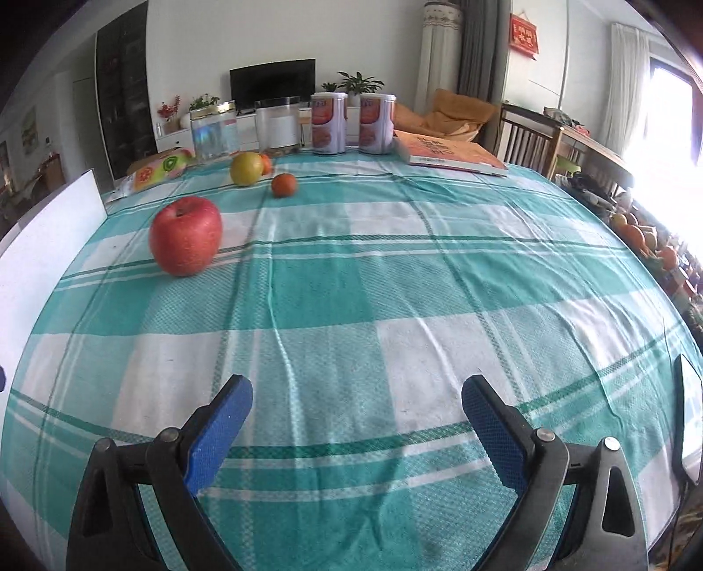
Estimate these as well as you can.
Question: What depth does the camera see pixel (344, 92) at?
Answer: The depth is 2.090m.

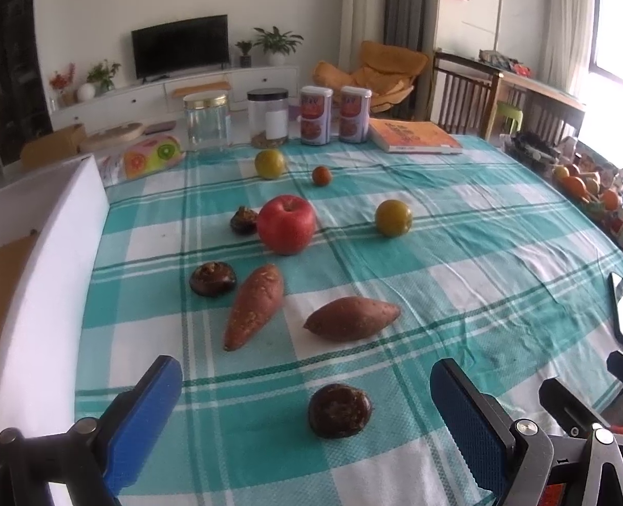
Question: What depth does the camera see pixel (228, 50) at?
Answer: The depth is 2.353m.

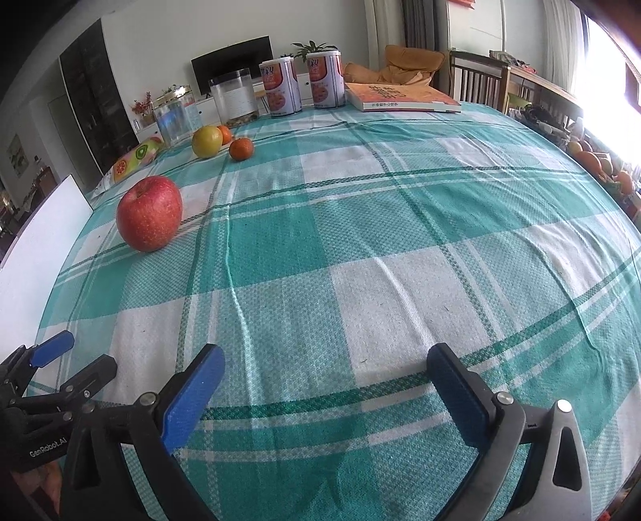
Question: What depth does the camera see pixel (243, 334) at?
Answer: The depth is 0.129m.

